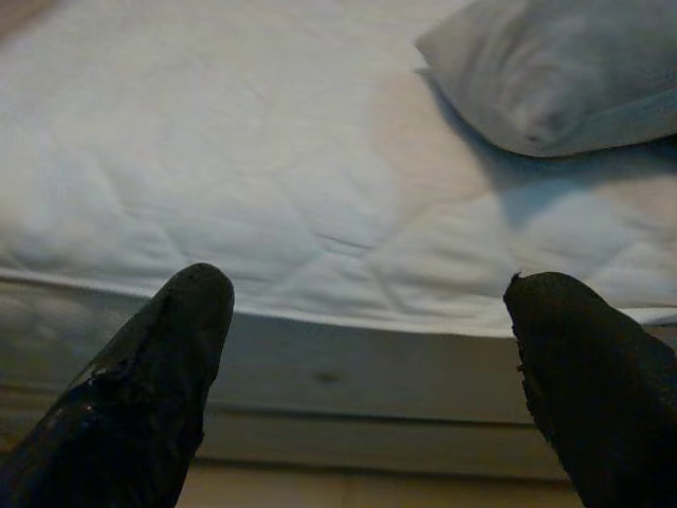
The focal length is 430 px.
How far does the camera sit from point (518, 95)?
33.0 centimetres

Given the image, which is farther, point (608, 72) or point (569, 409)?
point (608, 72)

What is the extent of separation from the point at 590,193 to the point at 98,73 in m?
0.61

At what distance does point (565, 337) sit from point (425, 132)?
0.41 m

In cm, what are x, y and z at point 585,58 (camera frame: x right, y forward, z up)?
(18.1, 31.1, 14.0)

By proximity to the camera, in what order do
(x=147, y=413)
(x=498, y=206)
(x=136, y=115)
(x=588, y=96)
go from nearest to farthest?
(x=147, y=413)
(x=588, y=96)
(x=498, y=206)
(x=136, y=115)

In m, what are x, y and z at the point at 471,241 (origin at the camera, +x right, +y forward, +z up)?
(0.118, 0.377, 0.008)

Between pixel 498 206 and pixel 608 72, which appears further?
pixel 498 206

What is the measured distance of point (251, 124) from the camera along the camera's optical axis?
0.48 metres

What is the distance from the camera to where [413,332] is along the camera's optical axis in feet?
1.33

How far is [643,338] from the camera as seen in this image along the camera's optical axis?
2.78 inches

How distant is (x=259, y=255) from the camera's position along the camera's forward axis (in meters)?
0.39

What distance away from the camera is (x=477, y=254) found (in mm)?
373

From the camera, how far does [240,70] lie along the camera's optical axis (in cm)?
57.1

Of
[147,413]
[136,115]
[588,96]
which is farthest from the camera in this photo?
[136,115]

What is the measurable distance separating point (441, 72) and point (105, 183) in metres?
0.37

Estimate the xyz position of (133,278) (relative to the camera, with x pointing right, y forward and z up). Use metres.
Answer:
(-0.190, 0.400, -0.026)

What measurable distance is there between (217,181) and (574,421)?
392 mm

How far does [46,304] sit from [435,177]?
41.0 centimetres

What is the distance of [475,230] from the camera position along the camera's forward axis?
38.1 centimetres

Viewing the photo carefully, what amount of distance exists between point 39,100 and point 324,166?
0.38 meters

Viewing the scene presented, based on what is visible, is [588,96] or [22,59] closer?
[588,96]

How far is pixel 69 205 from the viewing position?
0.42 metres
